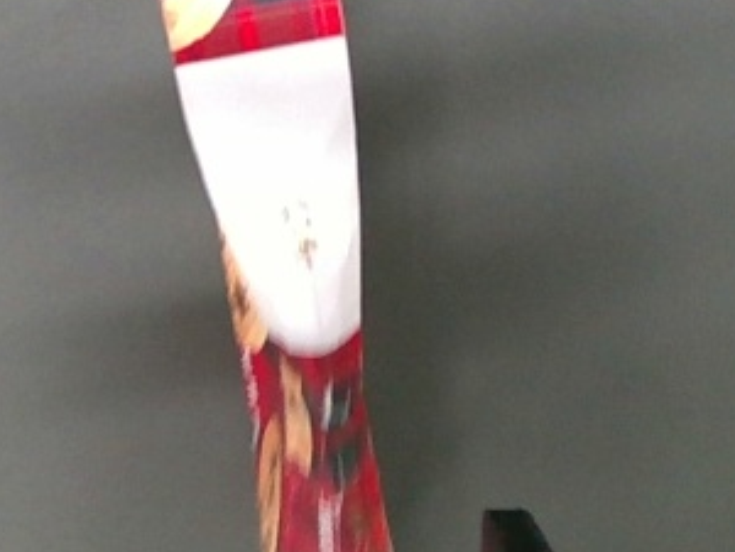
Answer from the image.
Where along the depth axis is the spot at pixel 444,352, counting from the camera in mm? Answer in JSON.
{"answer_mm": 344}
What depth does the camera see the red cookie box at 285,347 at in mm? Answer in JSON.
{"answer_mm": 246}
If you measured from the camera, would the spot at pixel 62,425 or the spot at pixel 82,92 be closer? Answer in JSON.
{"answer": "spot at pixel 82,92"}
Guess how far the spot at pixel 657,234 is from the lens. Answer in mm. Answer in JSON.
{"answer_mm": 332}
The spot at pixel 648,87 vs the spot at pixel 434,496: is the first one farther from the camera? Answer in JSON.
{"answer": false}
In three-dimensional space, how far apart are the red cookie box at 285,347 and the spot at pixel 62,425 in mm? Answer in JSON.
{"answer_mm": 138}
Need depth of the spot at pixel 569,50 from the camera. Answer in mm. Answer in JSON.
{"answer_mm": 302}
